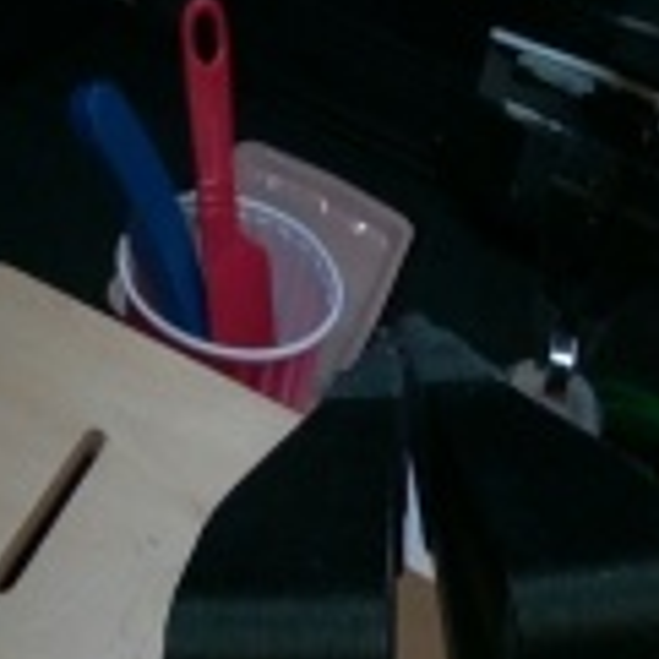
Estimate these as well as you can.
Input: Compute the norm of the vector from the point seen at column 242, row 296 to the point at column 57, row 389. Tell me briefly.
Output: Around 0.114m.
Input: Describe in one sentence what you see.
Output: Past my dark gripper fingers, a red and a blue long-handled item stand in a cup with a pale rim, beside a light wooden board with a slot and a translucent plastic item, in a dim setting.
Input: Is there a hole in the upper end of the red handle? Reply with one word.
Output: Yes
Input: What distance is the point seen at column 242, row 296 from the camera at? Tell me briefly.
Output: Depth: 0.397m.
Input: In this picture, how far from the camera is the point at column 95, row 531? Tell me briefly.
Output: About 0.265m.
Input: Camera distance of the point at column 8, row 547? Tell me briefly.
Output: About 0.256m from the camera.
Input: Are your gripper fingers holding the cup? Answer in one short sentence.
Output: No, the cup is not in my gripper.
